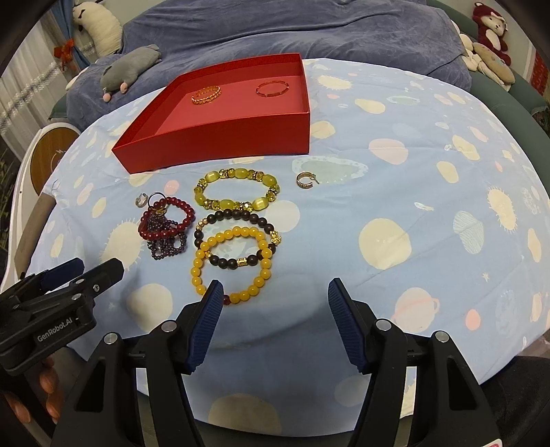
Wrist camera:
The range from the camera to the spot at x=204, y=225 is 183 millimetres.
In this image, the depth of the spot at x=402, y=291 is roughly 132 millimetres.
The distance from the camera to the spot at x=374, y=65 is 348 millimetres.
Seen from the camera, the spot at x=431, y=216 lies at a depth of 158 millimetres.
